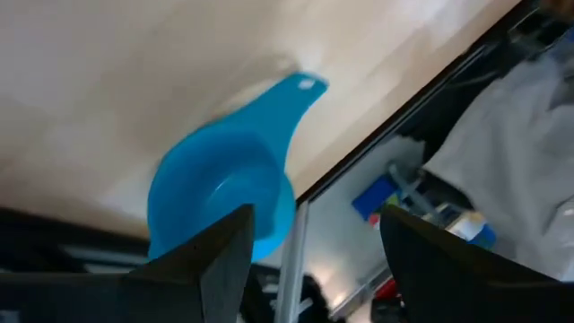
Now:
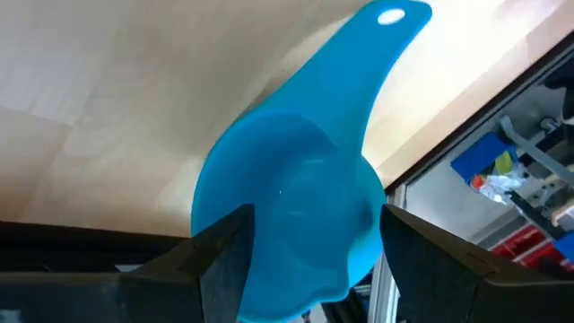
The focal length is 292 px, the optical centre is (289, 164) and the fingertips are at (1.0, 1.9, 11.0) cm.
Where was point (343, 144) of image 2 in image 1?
[276, 154]
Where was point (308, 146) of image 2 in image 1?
[247, 156]
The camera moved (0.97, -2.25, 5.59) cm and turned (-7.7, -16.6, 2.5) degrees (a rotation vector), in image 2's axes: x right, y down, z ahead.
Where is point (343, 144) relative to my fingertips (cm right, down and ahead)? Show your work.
Match in image 1: (276, 154)
Lens distortion: small
With the camera's turn undone = (276, 154) rotated by (7.7, 16.6, -2.5) degrees = (361, 112)
Parallax in y = 112 - 144 = -32 px
Pixels from centre = 112 - 164 = -52 px
Depth = (focal length * move down - pixels from centre * move ahead) / parallax = (292 * (-2.25) - (-52) * 5.59) / (-32) = (-657 - (-290.68)) / (-32) = -366.32 / (-32) = 11.4 cm
Right of the camera = (x - centre x) * depth / focal length = (343 - 289) * 11.4 / 292 = 2.1 cm
Down from the camera = (y - centre y) * depth / focal length = (144 - 164) * 11.4 / 292 = -0.8 cm
From the fingertips = (right, down, depth) - fingertips = (2.1, -0.8, 11.4) - (1.0, 1.9, 11.0) = (1.1, -2.7, 0.4) cm
If I closed now, would that point be between the fingertips? no
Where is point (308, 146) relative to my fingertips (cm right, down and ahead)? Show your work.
Match in image 1: (247, 156)
Lens distortion: small
With the camera's turn undone = (247, 156) rotated by (7.7, 16.6, -2.5) degrees = (331, 116)
Parallax in y = 116 - 146 = -30 px
Pixels from centre = 116 - 164 = -48 px
Depth = (focal length * move down - pixels from centre * move ahead) / parallax = (292 * (-2.25) - (-48) * 5.59) / (-30) = (-657 - (-268.32)) / (-30) = -388.68 / (-30) = 13.0 cm
Right of the camera = (x - centre x) * depth / focal length = (308 - 289) * 13.0 / 292 = 0.8 cm
Down from the camera = (y - centre y) * depth / focal length = (146 - 164) * 13.0 / 292 = -0.8 cm
From the fingertips = (right, down, depth) - fingertips = (0.8, -0.8, 13.0) - (1.0, 1.9, 11.0) = (-0.2, -2.7, 2.0) cm
If I closed now, would that point be between the fingertips? no
